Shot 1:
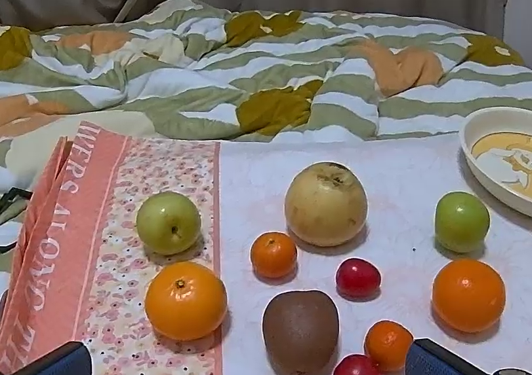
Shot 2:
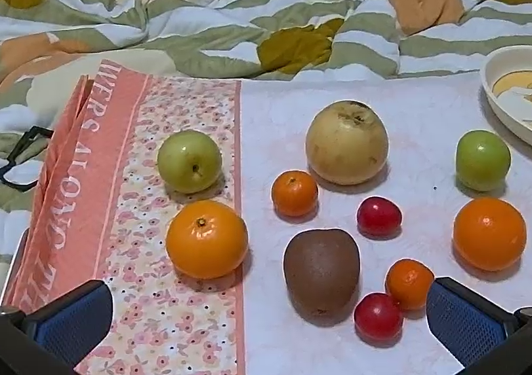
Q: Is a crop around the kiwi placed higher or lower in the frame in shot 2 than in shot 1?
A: Higher.
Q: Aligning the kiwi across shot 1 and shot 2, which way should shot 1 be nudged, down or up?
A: Up.
